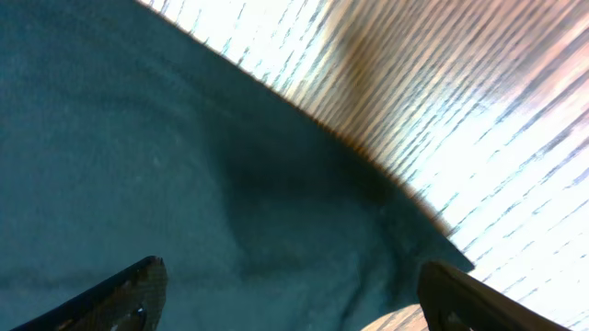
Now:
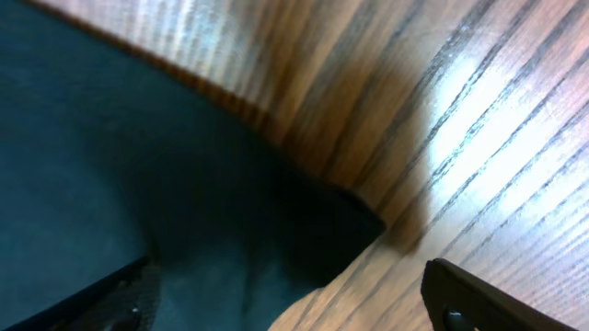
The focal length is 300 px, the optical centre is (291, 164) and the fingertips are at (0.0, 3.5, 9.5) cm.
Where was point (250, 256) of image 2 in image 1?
[363, 274]
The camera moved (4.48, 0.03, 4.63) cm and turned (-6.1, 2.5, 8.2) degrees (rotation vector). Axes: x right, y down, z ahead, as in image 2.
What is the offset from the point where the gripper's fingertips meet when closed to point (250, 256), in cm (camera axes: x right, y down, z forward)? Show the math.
Match in image 1: (363, 274)
Lens distortion: small
Corrected for the turn = (363, 274) rotated by (6.1, -2.5, -8.2) degrees = (359, 228)
Shift in x = 359 - 250 = 109 px
Pixels from centre = 359 - 291 = 68 px
Depth = (focal length * move right - pixels from centre * move ahead) / shift = (300 * 4.48 - 68 * 4.63) / 109 = (1344 - 314.84) / 109 = 1029.16 / 109 = 9.4 cm
Right of the camera = (x - centre x) * depth / focal length = (250 - 291) * 9.4 / 300 = -1.3 cm
Down from the camera = (y - centre y) * depth / focal length = (256 - 164) * 9.4 / 300 = 2.9 cm
Offset = (right, down, depth) - fingertips = (-1.3, 2.9, 9.4) - (0.0, 3.5, 9.5) = (-1.3, -0.6, -0.1) cm
Would the fingertips close on that exact spot? yes
